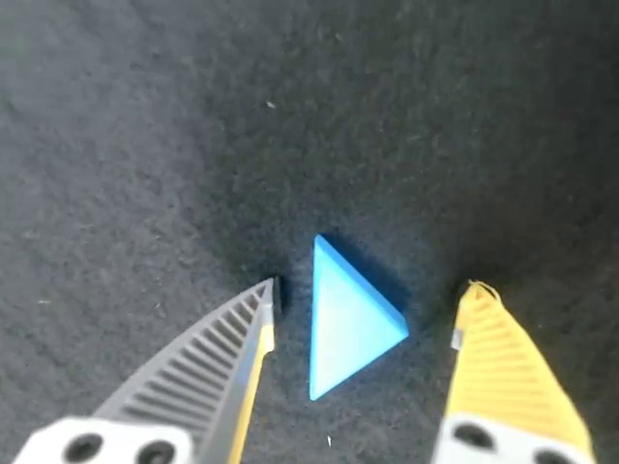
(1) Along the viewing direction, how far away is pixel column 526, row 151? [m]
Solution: 0.095 meters.
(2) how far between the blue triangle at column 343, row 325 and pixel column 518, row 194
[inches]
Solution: 2.0 inches.
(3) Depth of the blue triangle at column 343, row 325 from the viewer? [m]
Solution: 0.111 meters.
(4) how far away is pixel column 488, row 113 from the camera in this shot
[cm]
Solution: 9.1 centimeters.
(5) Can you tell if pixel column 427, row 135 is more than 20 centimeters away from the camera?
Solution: Nope.
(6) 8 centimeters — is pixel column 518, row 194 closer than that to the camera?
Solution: Nope.
